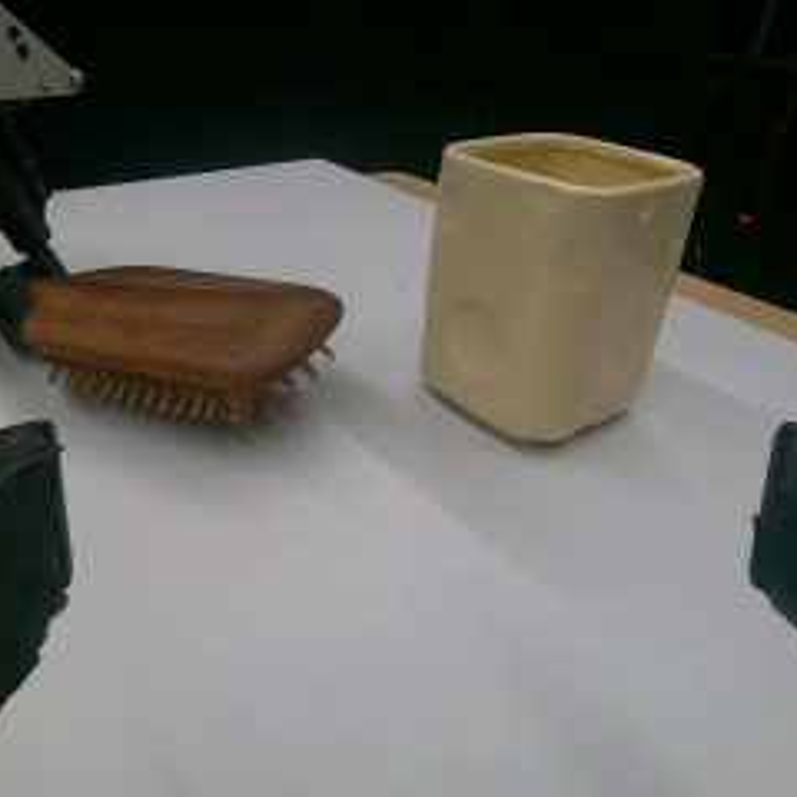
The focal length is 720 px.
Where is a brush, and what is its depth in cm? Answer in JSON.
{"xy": [180, 340], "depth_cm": 27.2}
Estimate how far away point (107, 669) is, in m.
0.200
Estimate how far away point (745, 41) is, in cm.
146.3
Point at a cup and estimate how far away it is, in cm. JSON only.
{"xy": [566, 207], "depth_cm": 24.5}
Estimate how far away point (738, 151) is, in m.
1.769
